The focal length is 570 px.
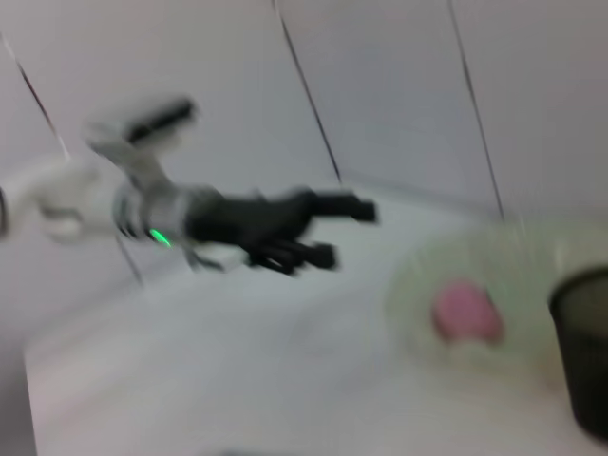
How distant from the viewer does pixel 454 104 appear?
0.701 metres

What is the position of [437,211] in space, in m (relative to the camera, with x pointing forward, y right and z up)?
(0.848, 0.187, 0.026)

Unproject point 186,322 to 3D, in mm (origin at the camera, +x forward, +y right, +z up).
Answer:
(819, -176, -132)

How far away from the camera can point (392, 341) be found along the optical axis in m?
0.604

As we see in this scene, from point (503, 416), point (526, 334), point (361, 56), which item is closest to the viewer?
point (503, 416)

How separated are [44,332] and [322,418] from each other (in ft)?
1.933

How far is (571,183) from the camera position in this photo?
61.0 centimetres

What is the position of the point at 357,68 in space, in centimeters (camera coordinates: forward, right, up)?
(83.4, 6.8, 23.2)

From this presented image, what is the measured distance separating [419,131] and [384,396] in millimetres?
393

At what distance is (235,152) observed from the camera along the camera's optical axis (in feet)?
3.222

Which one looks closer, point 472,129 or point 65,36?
point 472,129

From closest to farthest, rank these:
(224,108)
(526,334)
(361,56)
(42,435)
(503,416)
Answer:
1. (503,416)
2. (526,334)
3. (42,435)
4. (361,56)
5. (224,108)

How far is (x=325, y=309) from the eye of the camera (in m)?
0.715

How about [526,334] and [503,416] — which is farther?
[526,334]

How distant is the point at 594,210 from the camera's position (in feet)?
1.971

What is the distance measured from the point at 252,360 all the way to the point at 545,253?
338 mm

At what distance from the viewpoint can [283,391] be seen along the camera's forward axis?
0.587 meters

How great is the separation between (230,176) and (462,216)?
402mm

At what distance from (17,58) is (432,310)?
2.194ft

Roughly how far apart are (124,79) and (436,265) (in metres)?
0.567

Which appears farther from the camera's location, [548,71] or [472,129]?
[472,129]

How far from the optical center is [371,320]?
65.5 centimetres

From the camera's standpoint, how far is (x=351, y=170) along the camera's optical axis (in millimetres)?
1008
